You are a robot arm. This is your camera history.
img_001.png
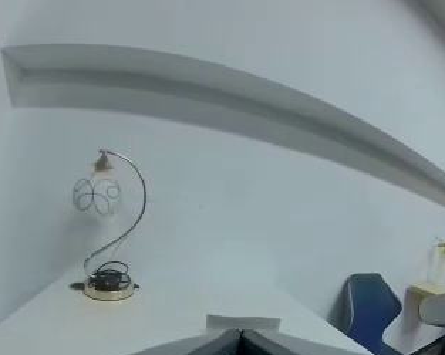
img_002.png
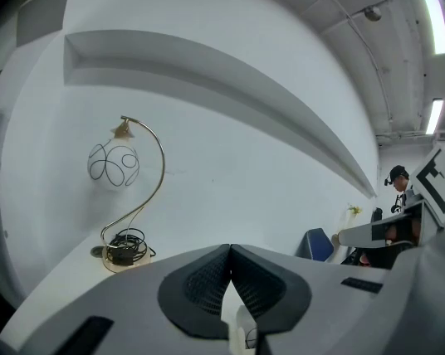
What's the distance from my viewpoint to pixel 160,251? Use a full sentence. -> The range from the camera to pixel 160,251 is 41 cm.
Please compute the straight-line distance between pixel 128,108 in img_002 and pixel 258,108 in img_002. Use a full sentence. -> Measured point to point, pixel 128,108 in img_002 and pixel 258,108 in img_002 are 57 cm apart.
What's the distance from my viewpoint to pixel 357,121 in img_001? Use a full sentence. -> The image puts pixel 357,121 in img_001 at a depth of 80 cm.
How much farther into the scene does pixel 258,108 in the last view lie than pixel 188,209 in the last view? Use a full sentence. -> How much farther pixel 258,108 in the last view is than pixel 188,209 in the last view from the camera: 11 cm.
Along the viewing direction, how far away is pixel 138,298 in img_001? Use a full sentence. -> The z-distance from the camera to pixel 138,298 in img_001 is 52 cm.
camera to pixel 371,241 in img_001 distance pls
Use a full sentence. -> The z-distance from the camera to pixel 371,241 in img_001 is 93 cm.
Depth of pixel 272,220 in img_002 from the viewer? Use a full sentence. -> Pixel 272,220 in img_002 has a depth from the camera of 62 cm.
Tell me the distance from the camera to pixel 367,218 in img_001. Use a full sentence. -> Pixel 367,218 in img_001 sits 93 cm from the camera.
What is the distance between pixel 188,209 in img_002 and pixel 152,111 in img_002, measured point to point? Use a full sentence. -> The actual distance between pixel 188,209 in img_002 and pixel 152,111 in img_002 is close to 39 cm.
